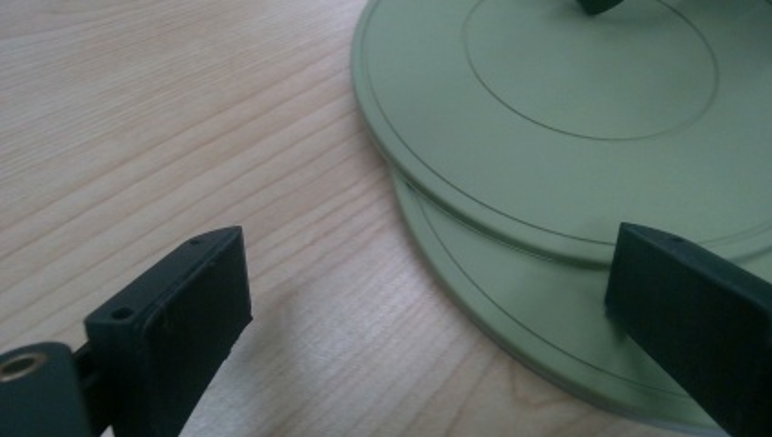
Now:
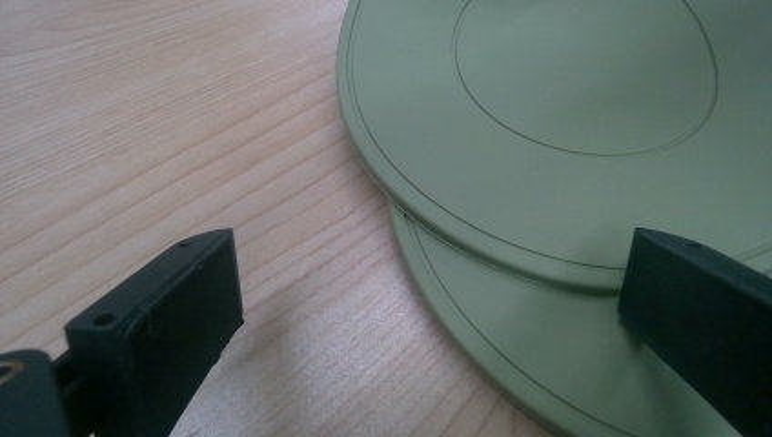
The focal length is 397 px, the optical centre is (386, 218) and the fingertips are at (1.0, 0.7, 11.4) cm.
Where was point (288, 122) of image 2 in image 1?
[293, 100]
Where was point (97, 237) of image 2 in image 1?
[109, 208]
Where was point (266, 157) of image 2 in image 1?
[272, 132]
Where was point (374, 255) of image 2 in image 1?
[377, 222]
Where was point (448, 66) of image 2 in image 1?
[459, 52]
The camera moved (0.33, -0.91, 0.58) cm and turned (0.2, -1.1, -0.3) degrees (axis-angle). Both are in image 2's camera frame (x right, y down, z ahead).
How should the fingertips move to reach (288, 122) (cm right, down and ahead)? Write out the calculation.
Same point in image 1: (293, 100)
Lens distortion: small
Corrected for the turn = (293, 100) rotated by (-0.2, 1.1, 0.3) degrees = (302, 102)
Shift in y = 102 - 122 = -20 px
Pixels from centre = 102 - 218 = -116 px
Depth = (focal length * move down - pixels from centre * move ahead) / shift = (397 * (-0.91) - (-116) * 0.58) / (-20) = (-361.27 - (-67.28)) / (-20) = -293.99 / (-20) = 14.7 cm
Right of the camera = (x - centre x) * depth / focal length = (288 - 386) * 14.7 / 397 = -3.6 cm
Down from the camera = (y - centre y) * depth / focal length = (122 - 218) * 14.7 / 397 = -3.6 cm
Offset = (right, down, depth) - fingertips = (-3.6, -3.6, 14.7) - (1.0, 0.7, 11.4) = (-4.6, -4.3, 3.3) cm
If I closed now, would that point be between the fingertips? no
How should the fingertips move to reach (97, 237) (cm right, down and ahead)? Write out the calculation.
Same point in image 1: (109, 208)
Lens distortion: small
Corrected for the turn = (109, 208) rotated by (-0.2, 1.1, 0.3) degrees = (120, 208)
Shift in y = 208 - 237 = -29 px
Pixels from centre = 208 - 218 = -10 px
Depth = (focal length * move down - pixels from centre * move ahead) / shift = (397 * (-0.91) - (-10) * 0.58) / (-29) = (-361.27 - (-5.8)) / (-29) = -355.47 / (-29) = 12.3 cm
Right of the camera = (x - centre x) * depth / focal length = (97 - 386) * 12.3 / 397 = -9.0 cm
Down from the camera = (y - centre y) * depth / focal length = (237 - 218) * 12.3 / 397 = 0.6 cm
Offset = (right, down, depth) - fingertips = (-9.0, 0.6, 12.3) - (1.0, 0.7, 11.4) = (-10.0, -0.1, 0.9) cm
If I closed now, would that point be between the fingertips? no
